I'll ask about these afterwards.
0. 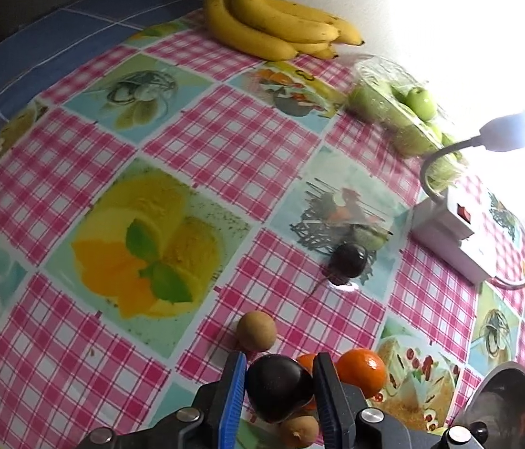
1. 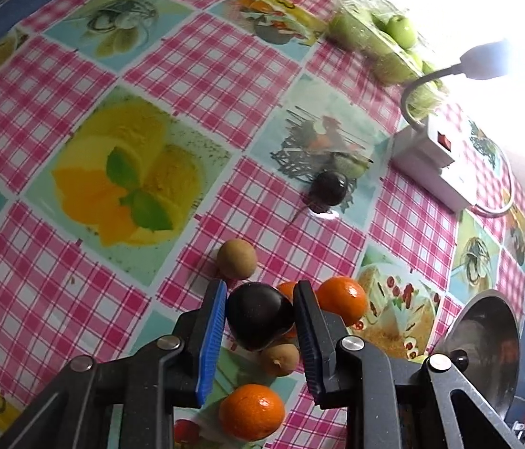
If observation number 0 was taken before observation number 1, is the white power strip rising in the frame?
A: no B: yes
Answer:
B
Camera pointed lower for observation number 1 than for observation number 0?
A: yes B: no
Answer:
A
